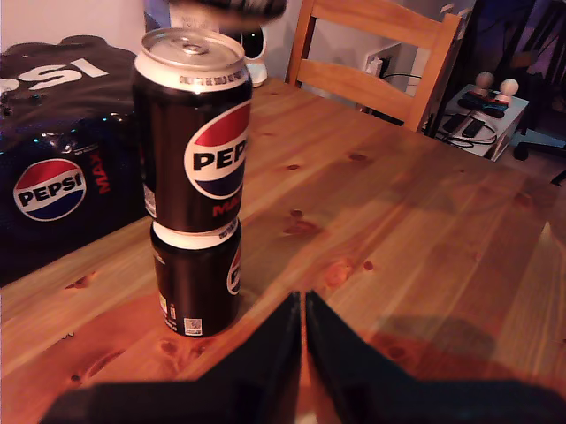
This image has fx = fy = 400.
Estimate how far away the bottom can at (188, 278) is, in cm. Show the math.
Actual size ≈ 6.0 cm
Edge pixels: (157, 280), (238, 276)
Apparent size = √((238 − 157)² + (280 − 276)²) = 81 px
Depth = focal length × actual size / apparent size = 400 × 6.0 / 81 = 29.6 cm
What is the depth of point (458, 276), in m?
0.423
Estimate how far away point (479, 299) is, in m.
0.401
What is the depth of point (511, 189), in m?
0.576
